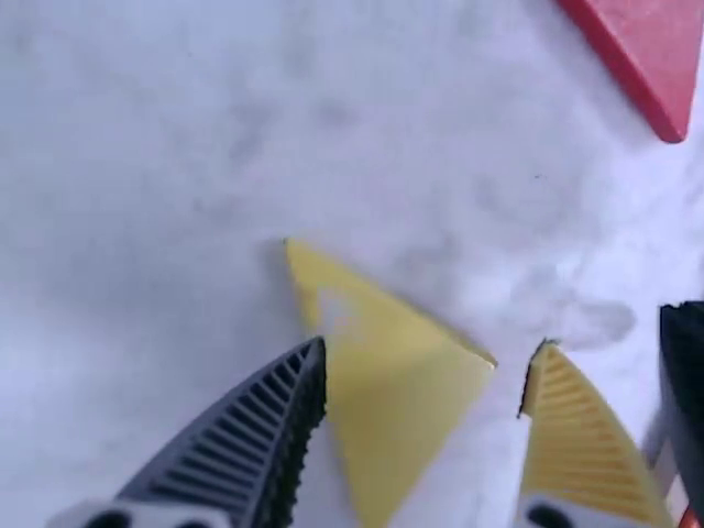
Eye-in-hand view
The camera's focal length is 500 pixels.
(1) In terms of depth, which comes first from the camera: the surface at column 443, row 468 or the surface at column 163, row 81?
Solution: the surface at column 163, row 81
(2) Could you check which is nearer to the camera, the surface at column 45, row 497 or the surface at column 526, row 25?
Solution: the surface at column 526, row 25
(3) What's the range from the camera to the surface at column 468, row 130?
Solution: 12.4 centimetres
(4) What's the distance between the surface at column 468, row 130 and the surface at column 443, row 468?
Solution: 10.1 centimetres
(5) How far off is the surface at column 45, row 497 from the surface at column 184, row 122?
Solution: 11.5 centimetres
